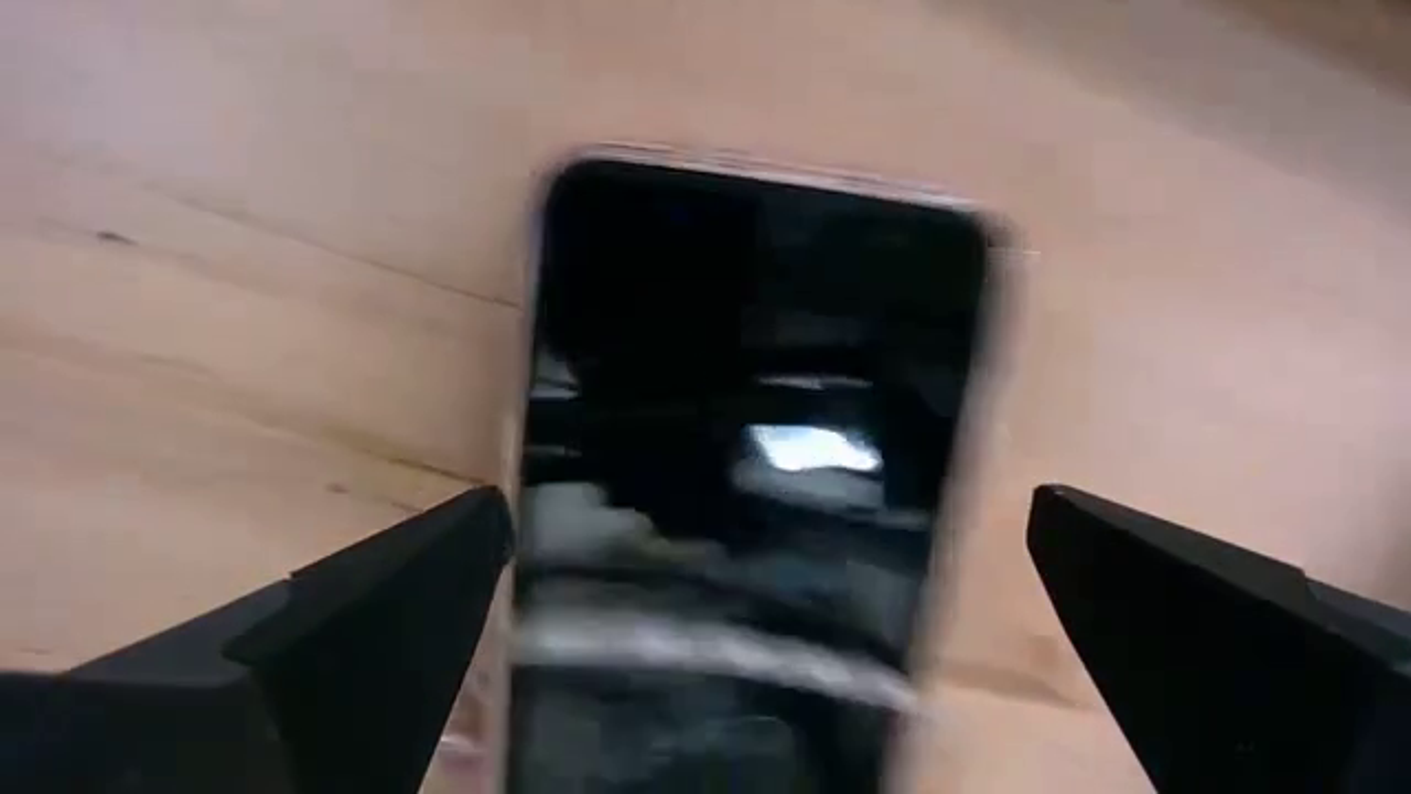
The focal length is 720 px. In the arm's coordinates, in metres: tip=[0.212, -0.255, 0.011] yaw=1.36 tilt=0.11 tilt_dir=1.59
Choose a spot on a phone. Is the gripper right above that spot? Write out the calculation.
Phone: at (739, 462)
Going straight down, the gripper lands at: (757, 475)
Error right in the picture ≈ -0.003 m
Error up in the picture ≈ 0.003 m
Picture right, in the arm's axes = (cos(yaw), sin(yaw)) = (cos(1.36), sin(1.36)) = (0.209, 0.978)
Picture up, in the arm's axes = (-sin(yaw), cos(yaw)) = (-0.978, 0.209)
Move = error right * picture right + error up * picture up = -0.003 * (0.209, 0.978) + 0.003 * (-0.978, 0.209) = (-0.004, -0.002) m
Target = tip + move = (0.212, -0.255) + (-0.004, -0.002) = (0.208, -0.257) m
Length of the move = sqrt((-0.004)^2 + (-0.002)^2) = 0.004 m
Lined up (within 0.02 m)? 0.004 < 0.02, so yes
